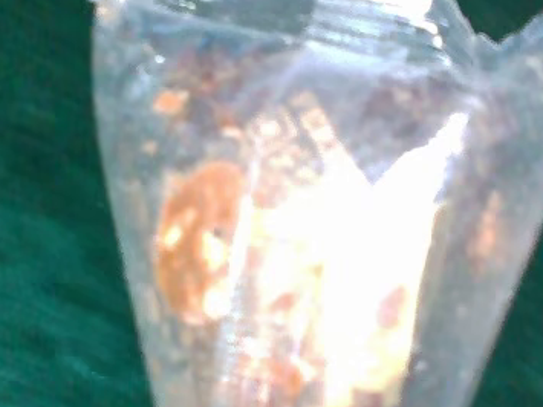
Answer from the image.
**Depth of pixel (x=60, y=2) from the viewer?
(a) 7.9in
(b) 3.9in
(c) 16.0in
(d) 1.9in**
(a) 7.9in

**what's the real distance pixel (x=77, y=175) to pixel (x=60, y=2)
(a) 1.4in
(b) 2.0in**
(a) 1.4in

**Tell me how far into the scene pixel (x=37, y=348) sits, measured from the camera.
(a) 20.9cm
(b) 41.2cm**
(a) 20.9cm

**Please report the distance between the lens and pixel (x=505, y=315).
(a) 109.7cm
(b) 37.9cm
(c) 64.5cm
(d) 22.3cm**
(d) 22.3cm

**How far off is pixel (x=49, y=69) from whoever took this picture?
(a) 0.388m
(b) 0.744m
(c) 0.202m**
(c) 0.202m

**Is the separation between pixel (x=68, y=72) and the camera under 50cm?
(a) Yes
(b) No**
(a) Yes

